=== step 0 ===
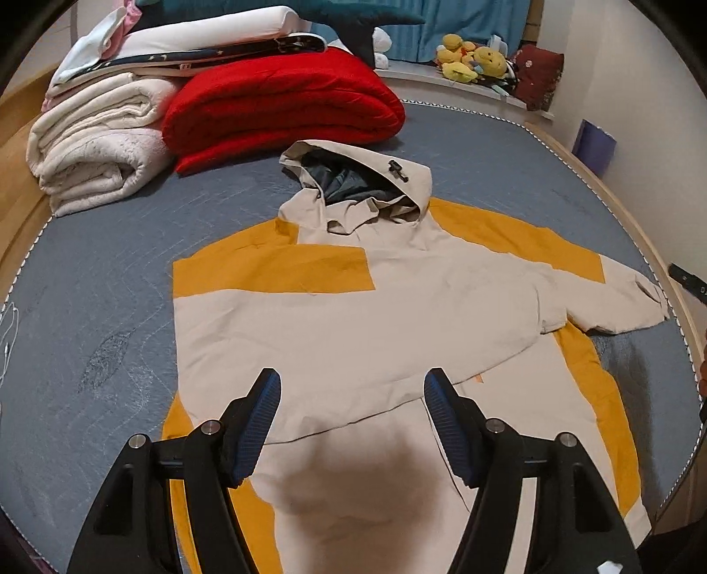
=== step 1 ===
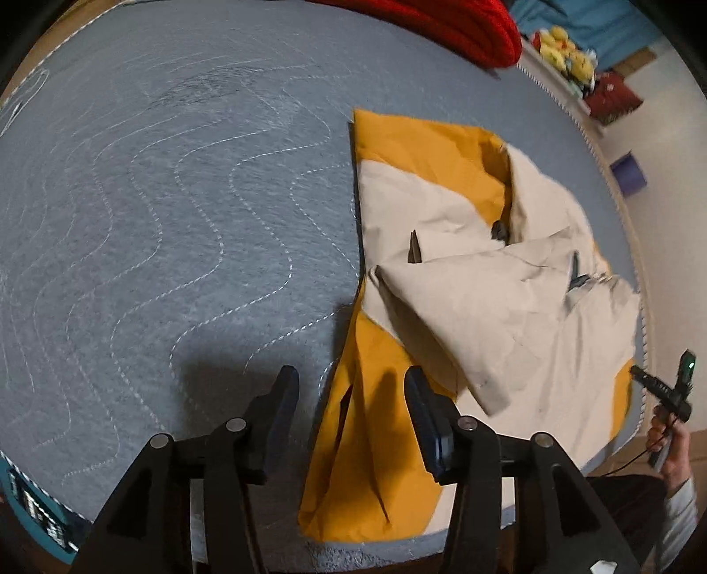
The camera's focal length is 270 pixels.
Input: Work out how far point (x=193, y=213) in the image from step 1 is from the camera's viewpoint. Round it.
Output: Estimated at 0.18 metres.
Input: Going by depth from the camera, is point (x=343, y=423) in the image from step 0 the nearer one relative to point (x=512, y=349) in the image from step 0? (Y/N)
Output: Y
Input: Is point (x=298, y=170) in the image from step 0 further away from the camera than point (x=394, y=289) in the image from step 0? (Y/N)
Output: Y
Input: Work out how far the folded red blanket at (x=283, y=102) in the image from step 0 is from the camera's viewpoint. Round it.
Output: The depth is 0.44 metres.
